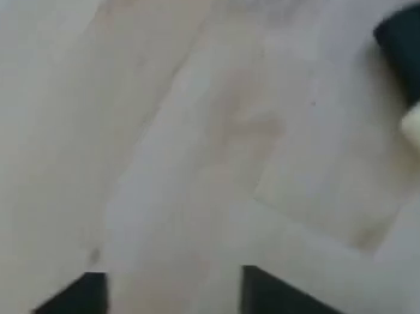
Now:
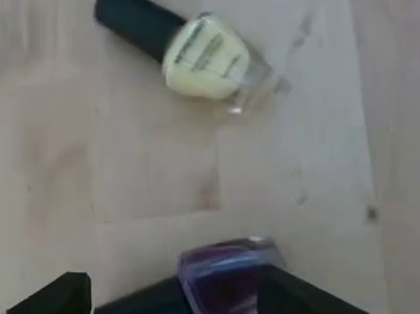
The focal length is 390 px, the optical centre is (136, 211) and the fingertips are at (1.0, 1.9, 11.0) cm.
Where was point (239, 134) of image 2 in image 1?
out of view
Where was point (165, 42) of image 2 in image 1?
out of view
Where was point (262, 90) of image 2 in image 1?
out of view
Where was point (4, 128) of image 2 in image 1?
[216, 64]
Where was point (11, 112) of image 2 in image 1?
[232, 54]
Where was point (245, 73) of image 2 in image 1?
out of view
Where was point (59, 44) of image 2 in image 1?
[315, 23]
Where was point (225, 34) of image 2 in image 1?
out of view
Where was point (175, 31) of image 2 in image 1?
out of view
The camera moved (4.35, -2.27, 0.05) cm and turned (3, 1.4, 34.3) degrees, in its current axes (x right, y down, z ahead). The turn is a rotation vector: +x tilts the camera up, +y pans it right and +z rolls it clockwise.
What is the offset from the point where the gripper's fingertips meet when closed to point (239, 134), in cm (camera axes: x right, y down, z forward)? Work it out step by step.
Match in image 1: out of view, so can't triangulate
Estimated depth ~ 12.7 cm
Right of the camera = (x - centre x) * depth / focal length = (239 - 136) * 12.7 / 390 = 3.4 cm
Down from the camera = (y - centre y) * depth / focal length = (134 - 211) * 12.7 / 390 = -2.5 cm
From the fingertips = (right, down, depth) - fingertips = (3.4, -2.5, 12.7) - (1.0, 1.9, 11.0) = (2.4, -4.4, 1.7) cm
Would closing now pinch that exact spot? no
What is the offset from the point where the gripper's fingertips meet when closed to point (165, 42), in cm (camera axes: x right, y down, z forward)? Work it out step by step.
Match in image 1: out of view, so can't triangulate
Estimated depth ~ 12.3 cm
Right of the camera = (x - centre x) * depth / focal length = (165 - 136) * 12.3 / 390 = 0.9 cm
Down from the camera = (y - centre y) * depth / focal length = (42 - 211) * 12.3 / 390 = -5.3 cm
From the fingertips = (right, down, depth) - fingertips = (0.9, -5.3, 12.3) - (1.0, 1.9, 11.0) = (-0.1, -7.2, 1.3) cm
Would closing now pinch that exact spot? no
